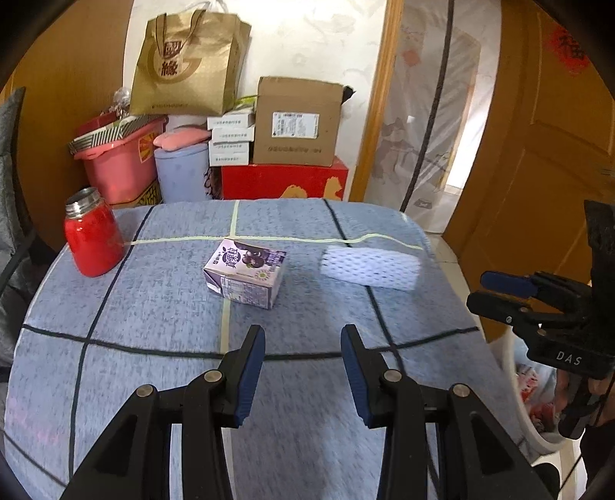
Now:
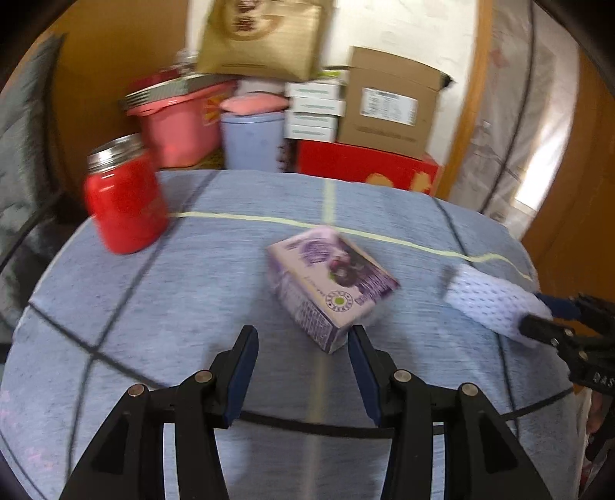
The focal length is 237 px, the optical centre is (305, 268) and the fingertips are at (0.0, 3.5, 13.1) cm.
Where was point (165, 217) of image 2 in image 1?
[122, 246]
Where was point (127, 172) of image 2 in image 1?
[94, 216]
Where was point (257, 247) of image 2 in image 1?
[186, 257]
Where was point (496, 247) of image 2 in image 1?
[376, 228]
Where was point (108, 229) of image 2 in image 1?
[83, 259]
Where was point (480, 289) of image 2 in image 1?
[345, 258]
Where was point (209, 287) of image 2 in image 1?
[157, 286]
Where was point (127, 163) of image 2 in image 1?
[94, 209]
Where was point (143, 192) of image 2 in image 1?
[107, 229]
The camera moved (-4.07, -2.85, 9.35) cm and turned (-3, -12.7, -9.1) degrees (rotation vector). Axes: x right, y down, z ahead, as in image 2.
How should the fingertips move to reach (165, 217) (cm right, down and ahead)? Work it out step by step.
In image 1: (122, 246)
Lens distortion: too large to triangulate
Estimated depth ≈ 20.5 cm
Right of the camera ≈ -14.1 cm
Down from the camera ≈ -5.2 cm
Offset = (right, down, depth) − fingertips = (-14.1, -5.2, 20.5) − (0.0, 3.5, 13.1) = (-14.1, -8.7, 7.4) cm
Between the fingers? no
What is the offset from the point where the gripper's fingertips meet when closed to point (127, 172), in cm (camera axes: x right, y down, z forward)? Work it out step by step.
In image 1: (94, 216)
Lens distortion: too large to triangulate
Estimated depth ≈ 14.8 cm
Right of the camera ≈ -15.3 cm
Down from the camera ≈ -8.3 cm
Offset = (right, down, depth) − fingertips = (-15.3, -8.3, 14.8) − (0.0, 3.5, 13.1) = (-15.3, -11.8, 1.7) cm
Between the fingers? no
